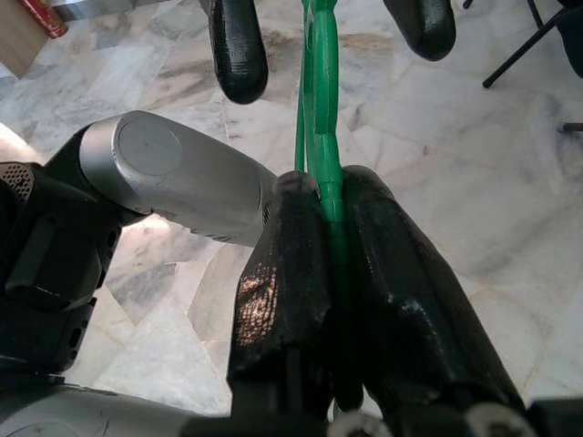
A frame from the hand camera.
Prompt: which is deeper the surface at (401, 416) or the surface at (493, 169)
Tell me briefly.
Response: Probably the surface at (493, 169).

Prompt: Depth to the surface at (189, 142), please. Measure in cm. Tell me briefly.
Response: Depth: 29.1 cm.

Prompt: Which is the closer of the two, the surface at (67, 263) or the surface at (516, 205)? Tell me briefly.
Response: Going with the surface at (67, 263).

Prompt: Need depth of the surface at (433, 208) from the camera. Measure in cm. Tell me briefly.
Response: I'd say 99.0 cm.

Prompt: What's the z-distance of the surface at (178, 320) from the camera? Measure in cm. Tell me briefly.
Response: I'd estimate 90.4 cm.

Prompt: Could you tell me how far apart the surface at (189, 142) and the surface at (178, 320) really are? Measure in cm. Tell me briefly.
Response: Estimated: 71.7 cm.

